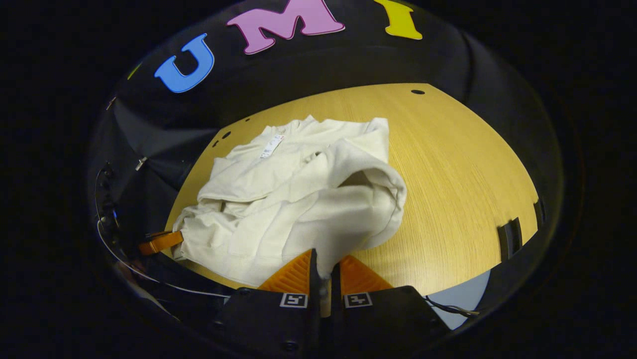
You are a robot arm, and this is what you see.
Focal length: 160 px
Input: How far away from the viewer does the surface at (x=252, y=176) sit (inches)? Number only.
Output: 12.5
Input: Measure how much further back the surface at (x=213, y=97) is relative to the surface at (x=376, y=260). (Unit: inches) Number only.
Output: 12.5
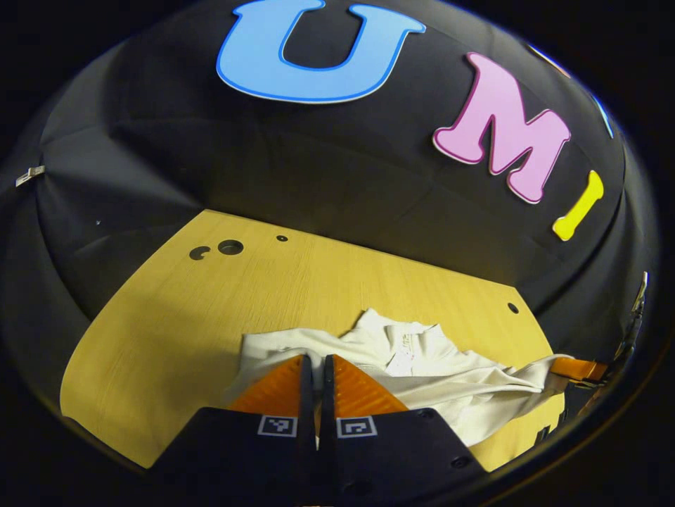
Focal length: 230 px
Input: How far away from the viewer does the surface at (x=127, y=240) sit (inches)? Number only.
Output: 16.2
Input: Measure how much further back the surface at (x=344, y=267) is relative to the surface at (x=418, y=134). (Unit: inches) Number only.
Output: 6.7
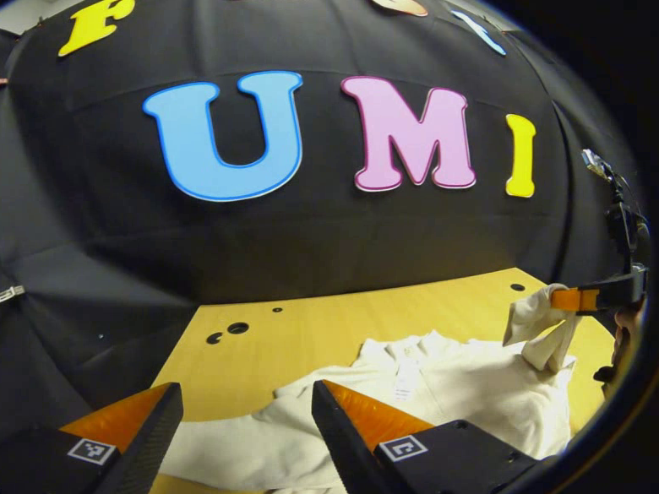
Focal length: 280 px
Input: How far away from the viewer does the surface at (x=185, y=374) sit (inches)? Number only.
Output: 16.4
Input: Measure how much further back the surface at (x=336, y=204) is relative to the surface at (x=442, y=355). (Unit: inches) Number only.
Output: 6.2
